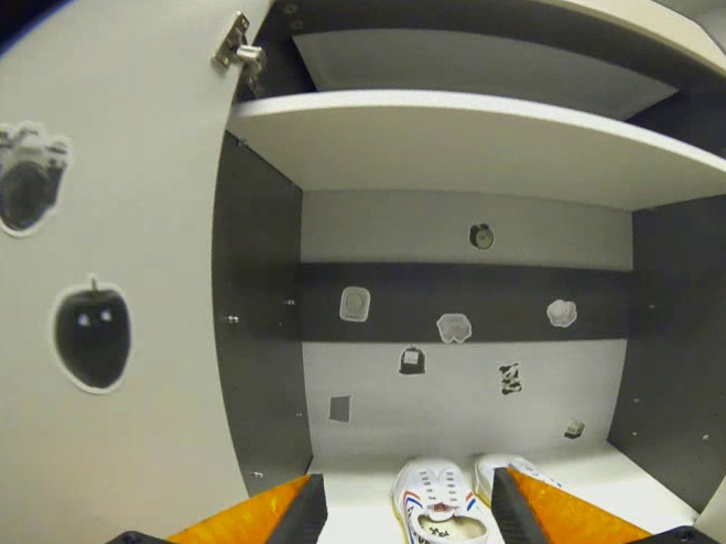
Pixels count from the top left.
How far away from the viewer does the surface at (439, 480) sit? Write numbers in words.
Thirty-three centimetres
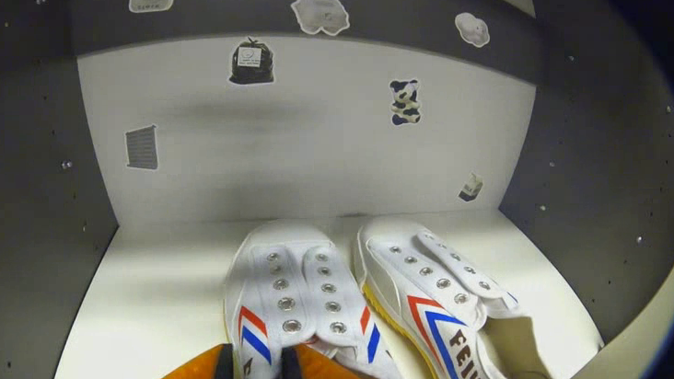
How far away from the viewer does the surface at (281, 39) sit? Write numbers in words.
Twenty-two centimetres
